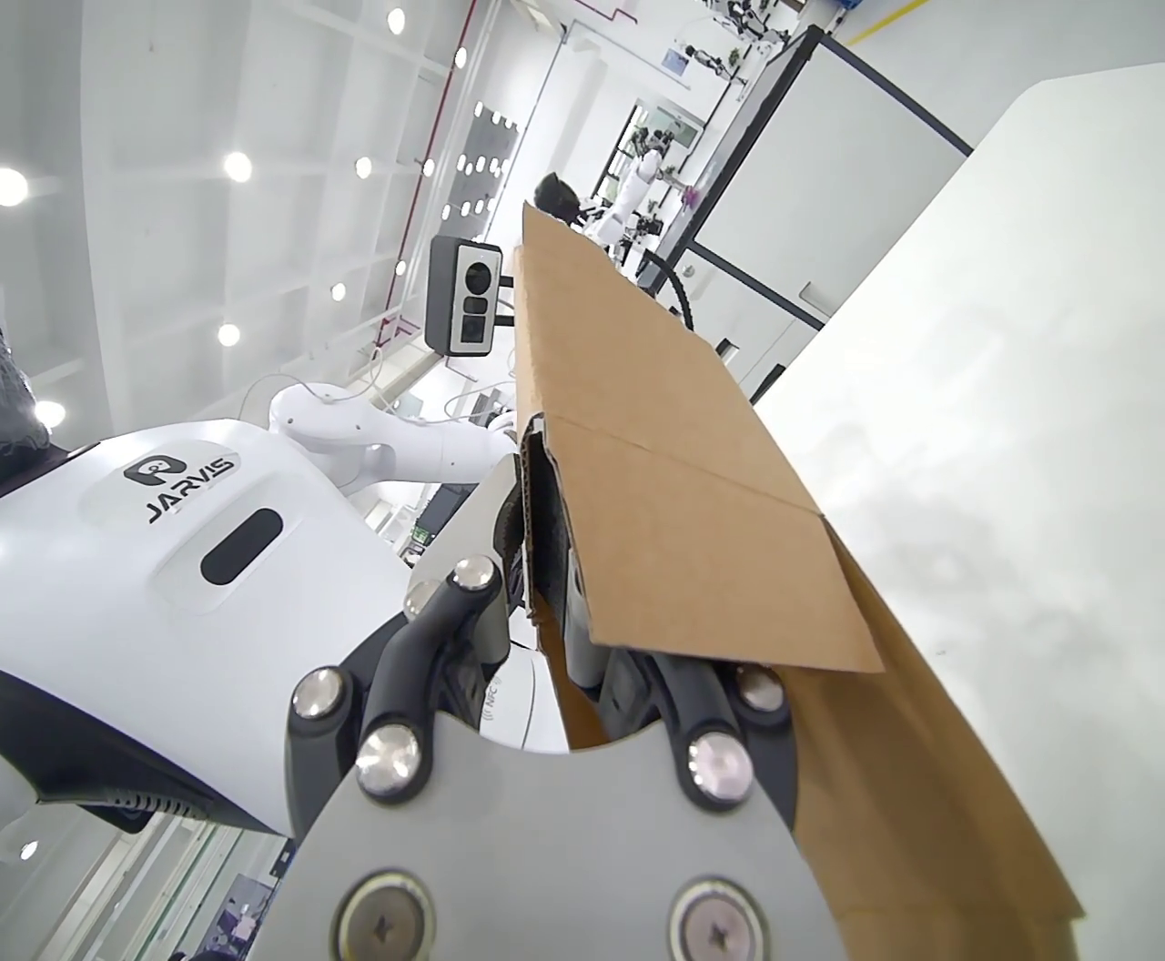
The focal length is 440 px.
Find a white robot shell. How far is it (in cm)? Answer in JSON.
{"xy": [164, 612], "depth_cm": 25.1}
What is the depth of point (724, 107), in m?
5.575
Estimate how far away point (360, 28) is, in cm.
385.2
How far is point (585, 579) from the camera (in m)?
0.077
